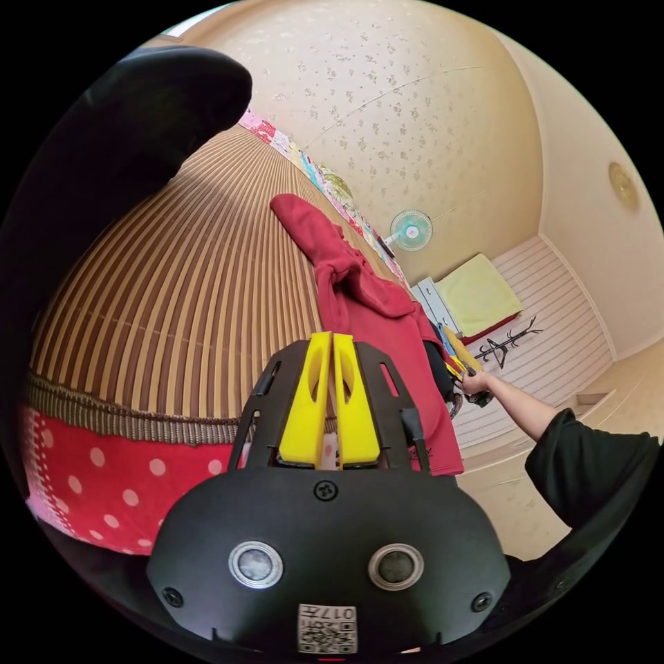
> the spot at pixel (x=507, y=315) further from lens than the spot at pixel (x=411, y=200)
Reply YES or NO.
YES
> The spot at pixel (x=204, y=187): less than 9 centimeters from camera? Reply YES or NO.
NO
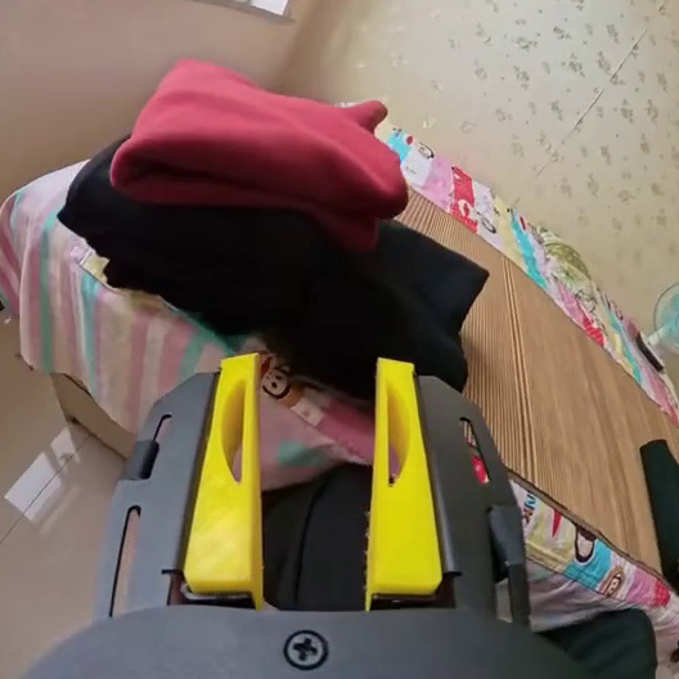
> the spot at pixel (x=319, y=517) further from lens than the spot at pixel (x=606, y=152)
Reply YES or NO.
NO
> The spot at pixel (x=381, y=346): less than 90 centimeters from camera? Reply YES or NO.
YES
